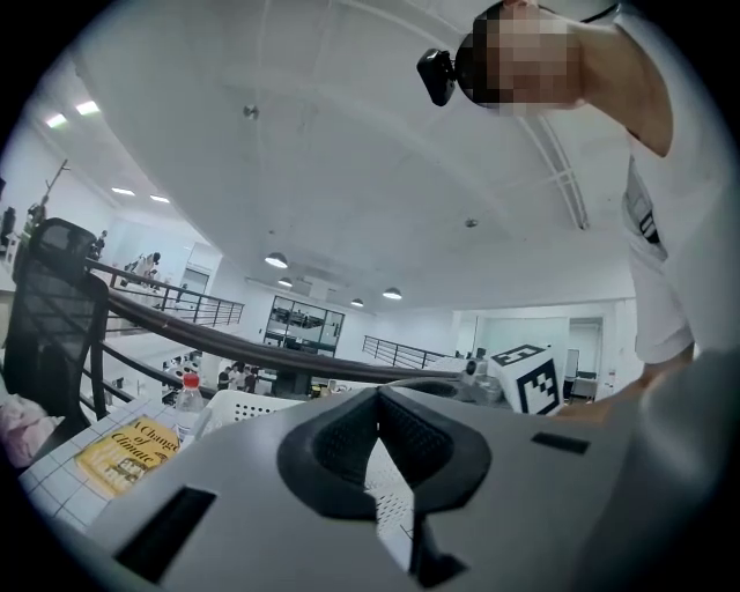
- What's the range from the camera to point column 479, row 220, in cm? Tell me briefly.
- From the viewpoint of this photo, point column 479, row 220 is 267.7 centimetres away.
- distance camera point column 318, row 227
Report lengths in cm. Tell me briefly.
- Point column 318, row 227 lies at roughly 396.1 centimetres from the camera.
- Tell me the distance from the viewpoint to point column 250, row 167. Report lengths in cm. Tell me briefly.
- Seen from the camera, point column 250, row 167 lies at a depth of 241.1 centimetres.
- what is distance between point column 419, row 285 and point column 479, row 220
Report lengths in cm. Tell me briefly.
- distance from point column 419, row 285 to point column 479, row 220 is roughly 275.0 centimetres
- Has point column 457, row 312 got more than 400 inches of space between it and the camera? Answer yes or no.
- No
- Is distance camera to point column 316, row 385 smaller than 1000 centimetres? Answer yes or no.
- Yes
